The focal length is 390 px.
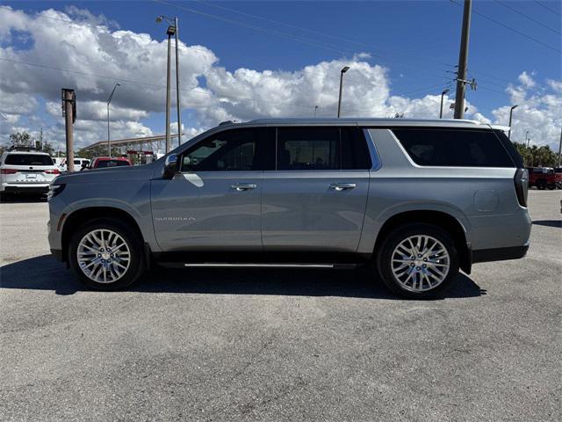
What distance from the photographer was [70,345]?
3166 mm

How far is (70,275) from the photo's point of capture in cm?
504

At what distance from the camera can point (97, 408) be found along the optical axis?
2.40 meters

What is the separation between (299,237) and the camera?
4.28 metres

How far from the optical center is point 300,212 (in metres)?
4.22

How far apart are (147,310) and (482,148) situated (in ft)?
13.0

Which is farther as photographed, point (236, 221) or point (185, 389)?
point (236, 221)

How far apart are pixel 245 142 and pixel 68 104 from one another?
21658mm

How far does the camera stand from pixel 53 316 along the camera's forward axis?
3736mm

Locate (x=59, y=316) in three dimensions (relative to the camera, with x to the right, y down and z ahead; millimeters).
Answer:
(-2154, 1020, 3762)

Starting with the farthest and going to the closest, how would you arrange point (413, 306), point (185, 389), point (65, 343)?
point (413, 306), point (65, 343), point (185, 389)

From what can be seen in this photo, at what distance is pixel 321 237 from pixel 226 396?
6.97ft

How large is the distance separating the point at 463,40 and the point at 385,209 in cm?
1268

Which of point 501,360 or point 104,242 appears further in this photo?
point 104,242

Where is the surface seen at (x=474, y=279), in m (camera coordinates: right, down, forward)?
(2.58, 0.91, 5.16)

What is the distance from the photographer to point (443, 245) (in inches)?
166

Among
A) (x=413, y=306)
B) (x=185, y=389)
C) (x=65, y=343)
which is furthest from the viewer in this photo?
(x=413, y=306)

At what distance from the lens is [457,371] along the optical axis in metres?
2.88

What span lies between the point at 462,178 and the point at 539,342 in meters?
1.72

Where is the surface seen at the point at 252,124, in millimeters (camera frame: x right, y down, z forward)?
(-327, -992, 4441)

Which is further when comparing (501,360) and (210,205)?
(210,205)

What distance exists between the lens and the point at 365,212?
4195 mm

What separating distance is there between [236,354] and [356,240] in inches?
74.0
